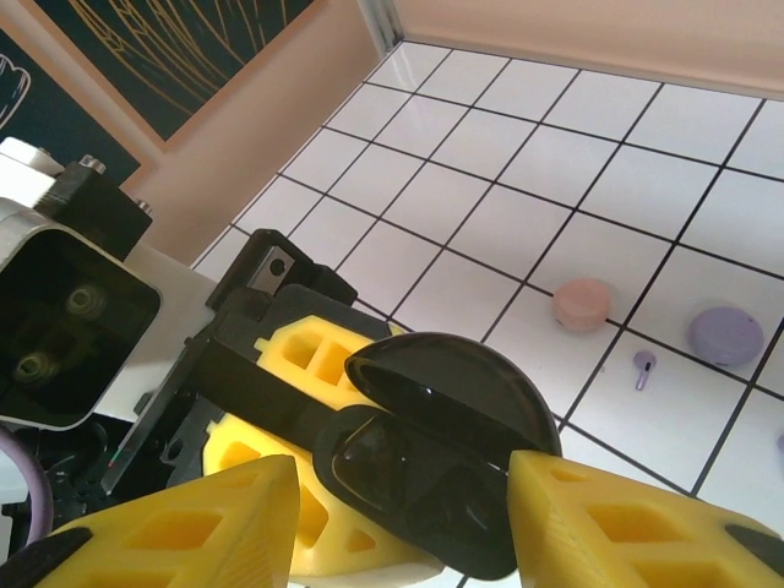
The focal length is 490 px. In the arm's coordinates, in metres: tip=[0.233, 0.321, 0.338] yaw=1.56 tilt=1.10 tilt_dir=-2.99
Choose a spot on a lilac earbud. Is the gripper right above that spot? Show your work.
Lilac earbud: at (643, 365)
Going straight down, the gripper lands at: (412, 485)
Error right in the picture ≈ 0.109 m
Error up in the picture ≈ 0.154 m
Picture right, in the arm's axes = (cos(yaw), sin(yaw)) = (cos(1.56), sin(1.56)) = (0.011, 1.000)
Picture up, in the arm's axes = (-sin(yaw), cos(yaw)) = (-1.000, 0.011)
Move = error right * picture right + error up * picture up = 0.109 * (0.011, 1.000) + 0.154 * (-1.000, 0.011) = (-0.153, 0.111) m
New position = tip + move = (0.233, 0.321) + (-0.153, 0.111) = (0.080, 0.432) m
Length of the move = sqrt((-0.153)^2 + 0.111^2) = 0.189 m
Lined up (within 0.02 m)? 0.189 >= 0.02, so no
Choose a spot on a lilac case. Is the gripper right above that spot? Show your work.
Lilac case: at (725, 337)
Going straight down, the gripper lands at: (412, 485)
Error right in the picture ≈ 0.171 m
Error up in the picture ≈ 0.163 m
Picture right, in the arm's axes = (cos(yaw), sin(yaw)) = (cos(1.56), sin(1.56)) = (0.011, 1.000)
Picture up, in the arm's axes = (-sin(yaw), cos(yaw)) = (-1.000, 0.011)
Move = error right * picture right + error up * picture up = 0.171 * (0.011, 1.000) + 0.163 * (-1.000, 0.011) = (-0.161, 0.173) m
New position = tip + move = (0.233, 0.321) + (-0.161, 0.173) = (0.072, 0.494) m
Length of the move = sqrt((-0.161)^2 + 0.173^2) = 0.236 m
Lined up (within 0.02 m)? 0.236 >= 0.02, so no
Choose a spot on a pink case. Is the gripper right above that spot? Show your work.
Pink case: at (582, 303)
Going straight down, the gripper lands at: (412, 485)
Error right in the picture ≈ 0.075 m
Error up in the picture ≈ 0.215 m
Picture right, in the arm's axes = (cos(yaw), sin(yaw)) = (cos(1.56), sin(1.56)) = (0.011, 1.000)
Picture up, in the arm's axes = (-sin(yaw), cos(yaw)) = (-1.000, 0.011)
Move = error right * picture right + error up * picture up = 0.075 * (0.011, 1.000) + 0.215 * (-1.000, 0.011) = (-0.214, 0.077) m
New position = tip + move = (0.233, 0.321) + (-0.214, 0.077) = (0.019, 0.398) m
Length of the move = sqrt((-0.214)^2 + 0.077^2) = 0.227 m
Lined up (within 0.02 m)? 0.227 >= 0.02, so no
